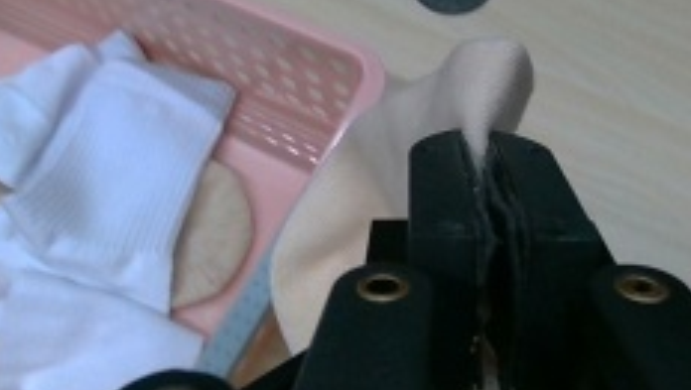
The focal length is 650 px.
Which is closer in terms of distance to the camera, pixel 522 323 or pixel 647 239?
pixel 522 323

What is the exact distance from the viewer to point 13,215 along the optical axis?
0.293m

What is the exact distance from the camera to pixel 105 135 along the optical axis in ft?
1.066

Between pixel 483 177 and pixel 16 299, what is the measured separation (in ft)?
0.836

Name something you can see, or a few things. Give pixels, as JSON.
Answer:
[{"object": "beige sock", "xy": [466, 93]}]

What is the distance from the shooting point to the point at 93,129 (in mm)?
326

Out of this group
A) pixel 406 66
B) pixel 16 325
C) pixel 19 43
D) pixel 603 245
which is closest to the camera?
pixel 603 245

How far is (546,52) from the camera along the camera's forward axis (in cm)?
34.8

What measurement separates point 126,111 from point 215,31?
0.209ft

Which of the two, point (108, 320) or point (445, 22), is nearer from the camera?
point (108, 320)

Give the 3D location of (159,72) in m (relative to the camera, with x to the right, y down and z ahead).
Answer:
(-0.095, -0.064, 0.343)

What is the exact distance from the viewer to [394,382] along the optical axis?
0.194ft

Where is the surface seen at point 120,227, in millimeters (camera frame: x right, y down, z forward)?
(-100, 14, 307)

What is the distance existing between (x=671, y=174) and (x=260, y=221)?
0.208m

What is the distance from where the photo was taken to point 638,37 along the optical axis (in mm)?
345

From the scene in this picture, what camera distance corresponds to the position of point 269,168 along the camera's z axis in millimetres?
337

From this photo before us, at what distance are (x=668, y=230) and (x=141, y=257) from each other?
24.9cm

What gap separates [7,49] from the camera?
0.382 m
